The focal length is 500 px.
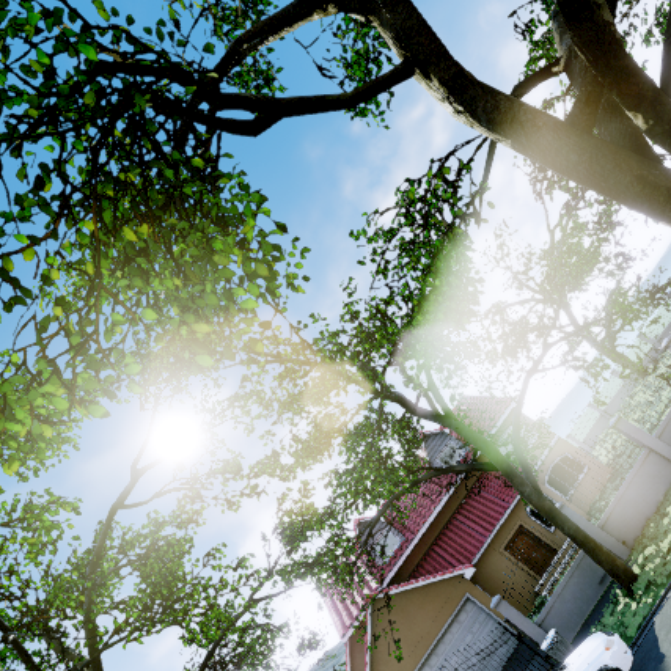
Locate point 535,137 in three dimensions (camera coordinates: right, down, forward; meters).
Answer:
(1.75, -1.68, 4.39)

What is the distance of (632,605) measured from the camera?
11.4 metres

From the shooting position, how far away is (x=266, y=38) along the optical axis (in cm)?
678

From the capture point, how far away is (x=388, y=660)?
18409mm

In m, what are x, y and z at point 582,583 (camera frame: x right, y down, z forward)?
(7.86, 7.91, 14.60)

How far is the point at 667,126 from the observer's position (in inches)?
135

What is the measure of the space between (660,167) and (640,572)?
1312cm

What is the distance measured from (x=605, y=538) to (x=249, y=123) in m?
15.9

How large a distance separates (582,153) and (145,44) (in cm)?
369

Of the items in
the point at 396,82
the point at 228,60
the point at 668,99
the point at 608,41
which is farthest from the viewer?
the point at 228,60

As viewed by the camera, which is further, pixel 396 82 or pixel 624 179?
pixel 396 82

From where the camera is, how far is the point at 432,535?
25.5 m

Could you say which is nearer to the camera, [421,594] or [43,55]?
[43,55]

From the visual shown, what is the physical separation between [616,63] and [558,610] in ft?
53.2

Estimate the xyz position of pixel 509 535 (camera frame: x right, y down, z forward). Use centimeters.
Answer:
(849, 969, 2275)

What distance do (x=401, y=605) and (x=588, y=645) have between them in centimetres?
1018

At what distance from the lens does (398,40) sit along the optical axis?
17.2 ft

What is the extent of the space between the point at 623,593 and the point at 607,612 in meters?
0.71

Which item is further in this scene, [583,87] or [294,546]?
[294,546]

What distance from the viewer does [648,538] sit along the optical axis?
1364cm

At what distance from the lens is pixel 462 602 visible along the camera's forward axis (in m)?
18.7

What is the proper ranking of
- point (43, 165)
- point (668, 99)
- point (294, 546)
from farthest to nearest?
point (294, 546) → point (43, 165) → point (668, 99)

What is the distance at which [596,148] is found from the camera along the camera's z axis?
4.21 meters
